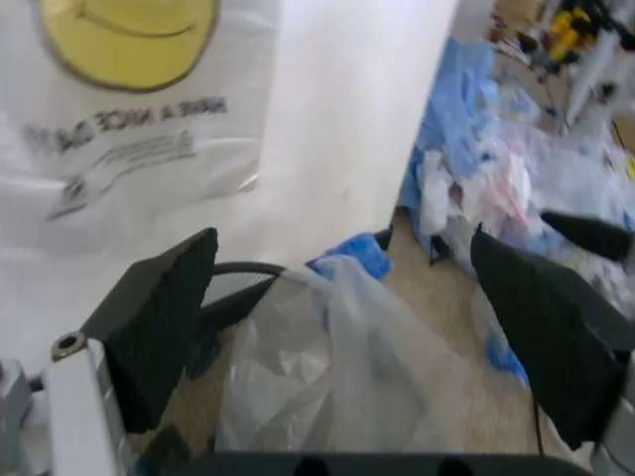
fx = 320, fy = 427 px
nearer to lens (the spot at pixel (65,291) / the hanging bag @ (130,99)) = hanging bag @ (130,99)
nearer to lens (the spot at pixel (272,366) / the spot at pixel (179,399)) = spot at pixel (272,366)
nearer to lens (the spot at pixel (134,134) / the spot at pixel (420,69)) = spot at pixel (134,134)
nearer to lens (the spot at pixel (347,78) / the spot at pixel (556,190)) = spot at pixel (347,78)
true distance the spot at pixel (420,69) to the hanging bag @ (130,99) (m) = 0.488
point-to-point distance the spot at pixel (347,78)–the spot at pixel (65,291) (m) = 0.424
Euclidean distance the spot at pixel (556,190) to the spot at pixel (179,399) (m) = 0.924
